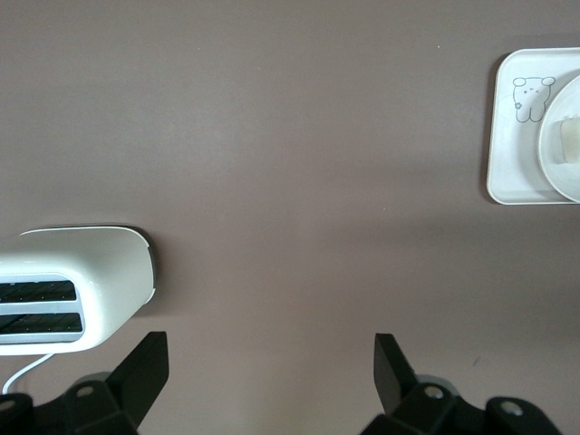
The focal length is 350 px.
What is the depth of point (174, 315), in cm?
59.2
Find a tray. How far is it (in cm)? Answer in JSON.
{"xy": [513, 154], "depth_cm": 52.4}
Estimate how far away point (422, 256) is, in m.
0.563
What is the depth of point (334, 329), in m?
0.592
